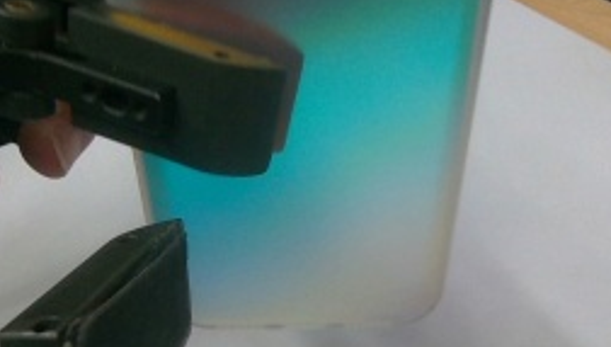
The camera sees the point at (x=347, y=188) at a depth of 12.2 centimeters.
Taking depth into account, the point at (x=226, y=285) and the point at (x=447, y=289) are 14.5 centimeters apart.
The point at (x=609, y=277) and the point at (x=40, y=18) sit about 25.1 centimeters from each other.
Between the point at (x=40, y=18) and the point at (x=609, y=277), the lens is nearest to the point at (x=40, y=18).
Looking at the point at (x=226, y=285) and the point at (x=272, y=144), what sits nearer the lens is the point at (x=272, y=144).
Of the two, the point at (x=447, y=289) and the point at (x=369, y=243), the one nearest the camera is the point at (x=369, y=243).
